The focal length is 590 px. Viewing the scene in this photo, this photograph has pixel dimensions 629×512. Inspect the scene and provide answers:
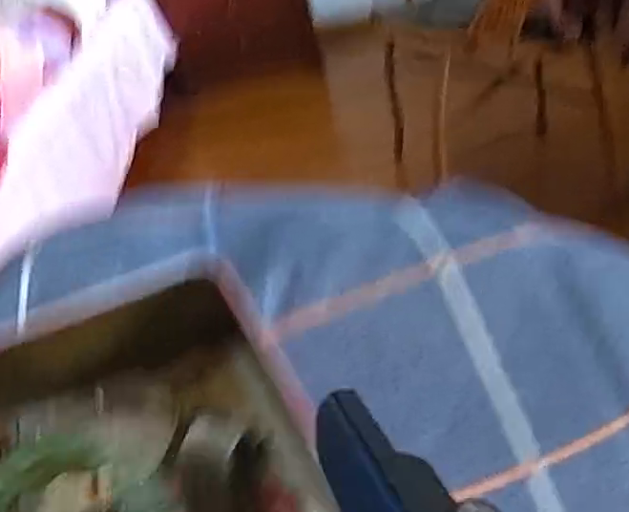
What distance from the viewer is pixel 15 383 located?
19.8 centimetres

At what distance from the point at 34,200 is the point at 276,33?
126.1cm

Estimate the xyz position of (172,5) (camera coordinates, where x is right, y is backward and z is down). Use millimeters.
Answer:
(-436, -1797, -842)

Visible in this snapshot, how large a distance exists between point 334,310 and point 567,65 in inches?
52.12

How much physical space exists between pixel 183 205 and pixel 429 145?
1.30 metres

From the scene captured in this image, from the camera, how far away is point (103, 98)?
4.113 ft

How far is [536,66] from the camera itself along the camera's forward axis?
52.68 inches

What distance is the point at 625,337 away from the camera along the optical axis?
0.19 m

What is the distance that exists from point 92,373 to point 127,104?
4.298 feet

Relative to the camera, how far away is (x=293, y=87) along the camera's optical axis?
6.398ft

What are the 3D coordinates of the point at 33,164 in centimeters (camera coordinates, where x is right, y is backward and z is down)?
(-46.2, -88.8, -15.5)

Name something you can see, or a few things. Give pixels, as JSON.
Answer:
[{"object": "green bangle", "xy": [48, 509]}, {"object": "tin", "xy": [234, 313]}]

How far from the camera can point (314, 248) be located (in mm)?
255

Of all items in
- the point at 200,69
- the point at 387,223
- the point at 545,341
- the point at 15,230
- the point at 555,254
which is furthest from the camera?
the point at 200,69

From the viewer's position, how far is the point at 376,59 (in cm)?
203.3

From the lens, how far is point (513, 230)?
0.786 feet

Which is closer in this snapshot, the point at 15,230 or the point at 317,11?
the point at 15,230

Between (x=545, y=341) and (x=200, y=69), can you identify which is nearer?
(x=545, y=341)
